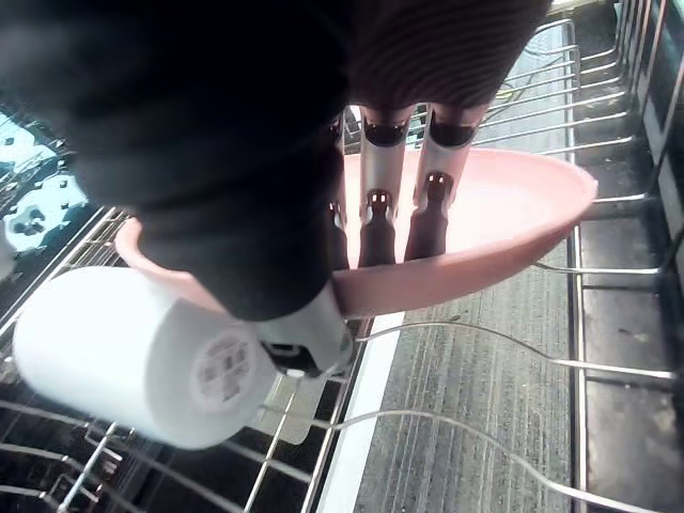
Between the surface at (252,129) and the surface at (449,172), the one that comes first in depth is the surface at (252,129).
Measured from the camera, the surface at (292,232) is 5.9 centimetres away.
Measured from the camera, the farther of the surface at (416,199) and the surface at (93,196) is the surface at (416,199).
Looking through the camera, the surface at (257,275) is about 6.4 centimetres away.
